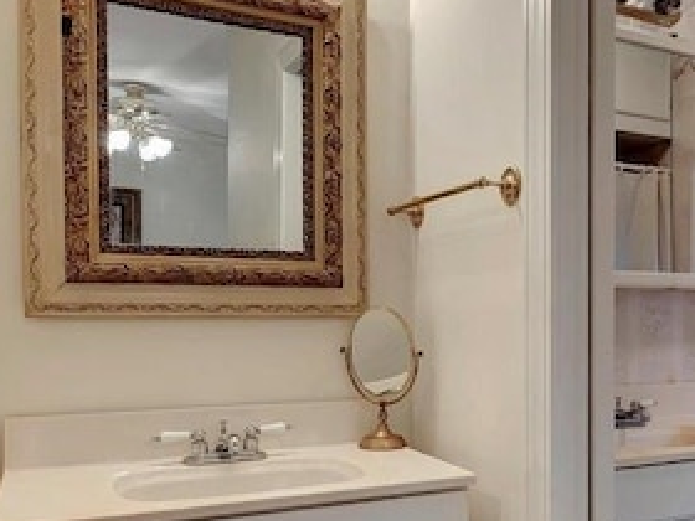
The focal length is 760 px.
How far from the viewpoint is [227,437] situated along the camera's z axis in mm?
1764

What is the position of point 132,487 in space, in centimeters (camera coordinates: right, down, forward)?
(-41, 46, 164)

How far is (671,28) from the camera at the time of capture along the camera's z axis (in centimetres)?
224

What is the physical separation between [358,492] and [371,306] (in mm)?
633

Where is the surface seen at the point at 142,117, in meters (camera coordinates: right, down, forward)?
(-0.42, -0.30, 1.84)

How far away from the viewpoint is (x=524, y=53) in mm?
1433

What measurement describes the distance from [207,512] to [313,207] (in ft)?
2.69

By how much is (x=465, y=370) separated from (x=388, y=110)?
0.73 m

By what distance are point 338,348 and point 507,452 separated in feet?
1.93

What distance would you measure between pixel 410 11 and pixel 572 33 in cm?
75

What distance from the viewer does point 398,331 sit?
187cm

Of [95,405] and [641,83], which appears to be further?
[641,83]

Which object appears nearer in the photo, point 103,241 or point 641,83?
point 103,241

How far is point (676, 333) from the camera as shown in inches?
86.6

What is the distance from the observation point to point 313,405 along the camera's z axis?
1891 millimetres

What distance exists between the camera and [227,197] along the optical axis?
1.88 m

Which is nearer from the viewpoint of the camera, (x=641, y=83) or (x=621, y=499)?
(x=621, y=499)

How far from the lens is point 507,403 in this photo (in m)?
1.48

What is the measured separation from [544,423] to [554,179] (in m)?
0.44

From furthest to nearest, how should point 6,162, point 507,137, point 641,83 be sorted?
1. point 641,83
2. point 6,162
3. point 507,137

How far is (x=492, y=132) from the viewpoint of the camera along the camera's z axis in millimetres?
1568

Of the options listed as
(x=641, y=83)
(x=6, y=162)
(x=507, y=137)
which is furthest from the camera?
(x=641, y=83)

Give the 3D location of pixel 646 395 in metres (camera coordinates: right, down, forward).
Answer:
(0.90, 0.41, 2.15)
